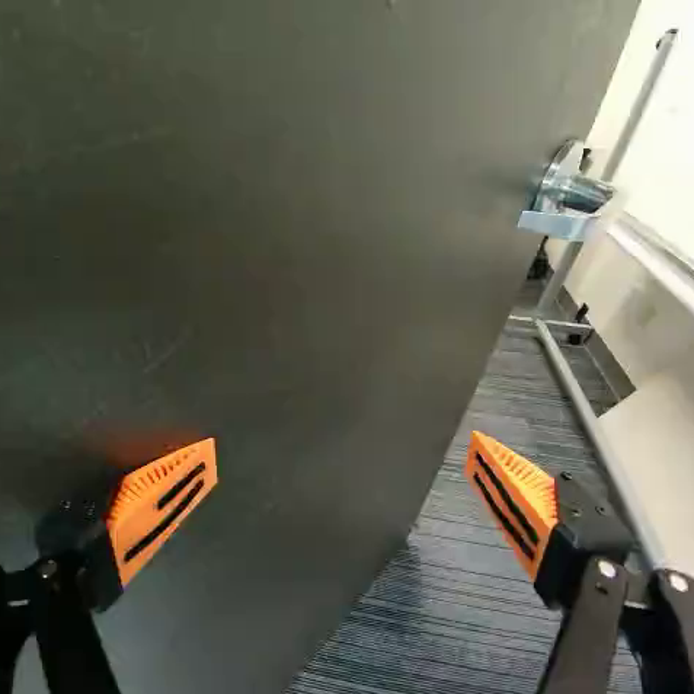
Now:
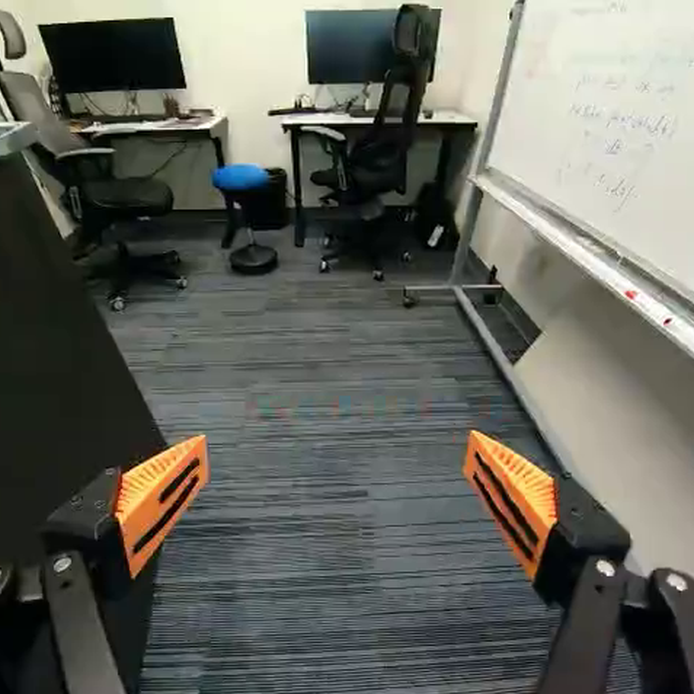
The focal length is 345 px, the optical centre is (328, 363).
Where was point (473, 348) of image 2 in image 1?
[551, 390]
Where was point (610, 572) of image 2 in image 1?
on the gripper
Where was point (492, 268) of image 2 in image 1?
[582, 306]
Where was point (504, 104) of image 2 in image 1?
[634, 136]
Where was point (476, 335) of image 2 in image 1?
[556, 377]
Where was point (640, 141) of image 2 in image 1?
out of view
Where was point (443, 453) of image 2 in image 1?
hidden
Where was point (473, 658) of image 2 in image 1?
out of view
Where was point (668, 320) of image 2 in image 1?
out of view
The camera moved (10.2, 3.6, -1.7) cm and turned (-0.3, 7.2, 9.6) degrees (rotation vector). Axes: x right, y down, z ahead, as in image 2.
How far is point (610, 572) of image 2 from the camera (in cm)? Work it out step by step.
Match in image 1: it moves with the camera, so can't triangulate
Depth ≈ 10.0 cm
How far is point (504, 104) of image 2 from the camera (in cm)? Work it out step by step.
Match in image 1: (634, 136)
Lens distortion: too large to triangulate
Depth ≈ 133.5 cm
